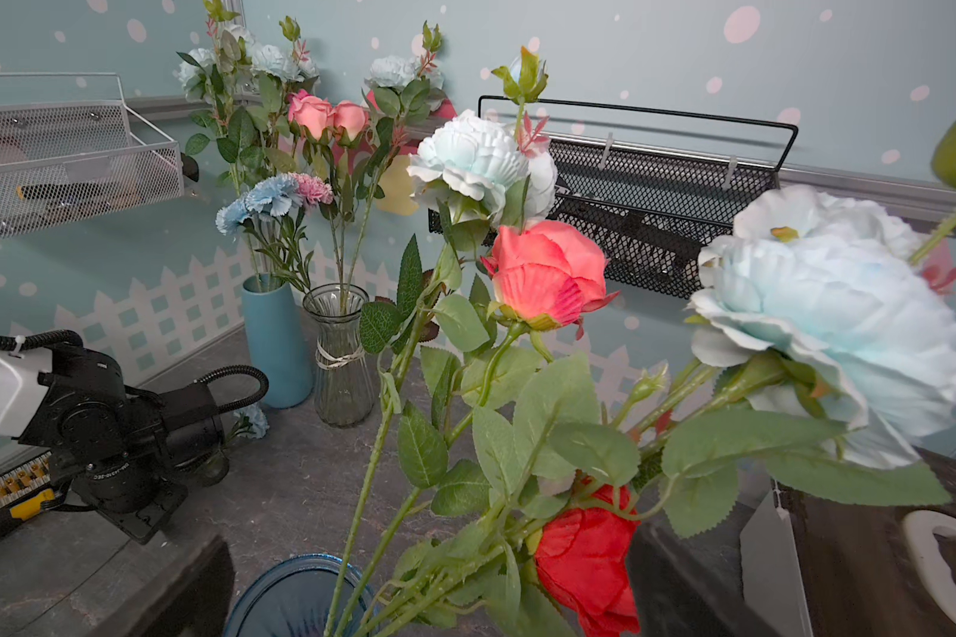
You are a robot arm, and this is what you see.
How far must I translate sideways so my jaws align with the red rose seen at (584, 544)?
7.0 cm to the right

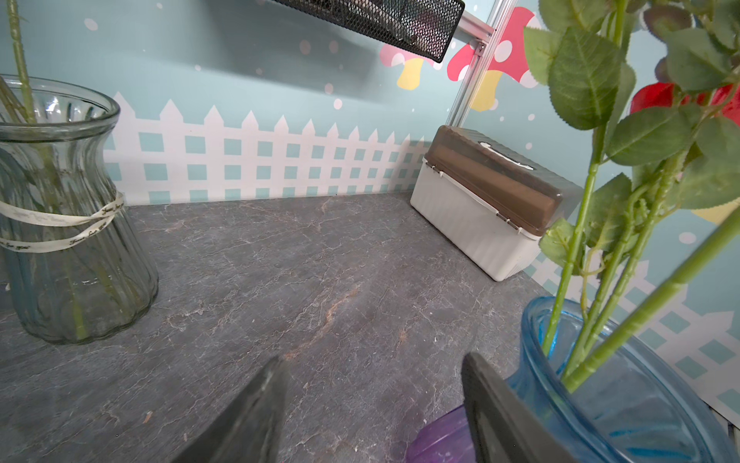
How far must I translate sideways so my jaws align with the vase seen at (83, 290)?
26.2 cm to the left

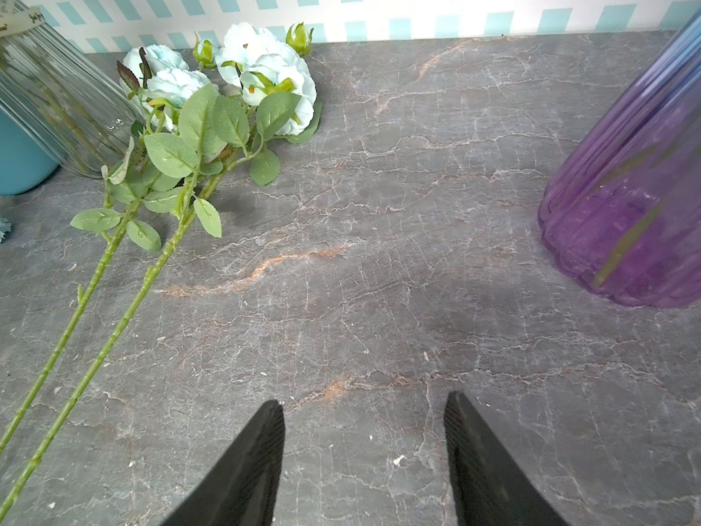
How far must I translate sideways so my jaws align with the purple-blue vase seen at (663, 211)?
15.4 cm to the right

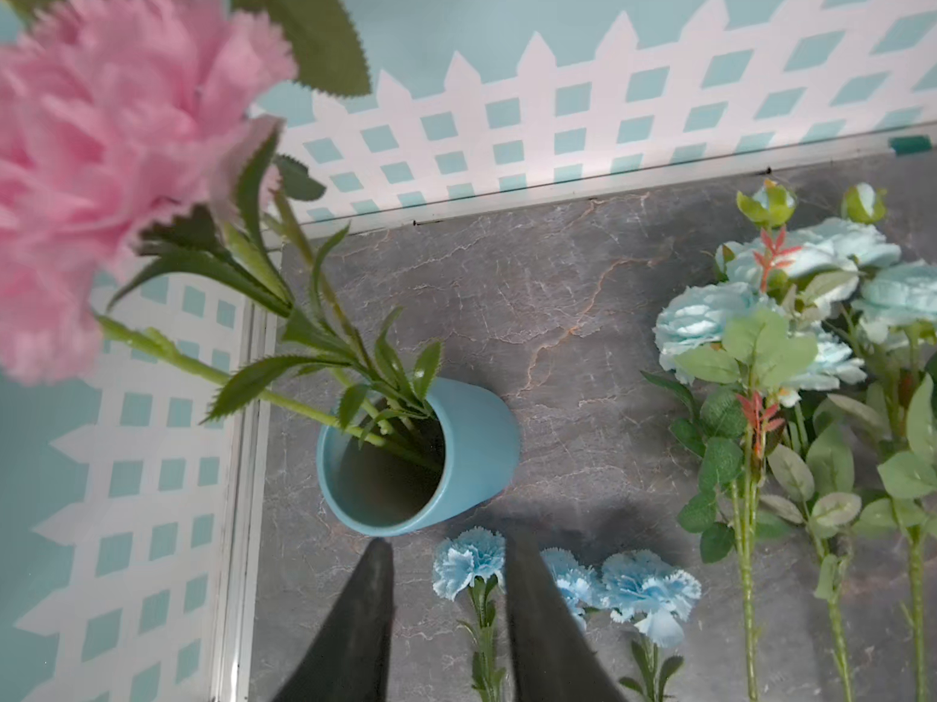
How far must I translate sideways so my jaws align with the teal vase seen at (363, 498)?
4.3 cm to the left

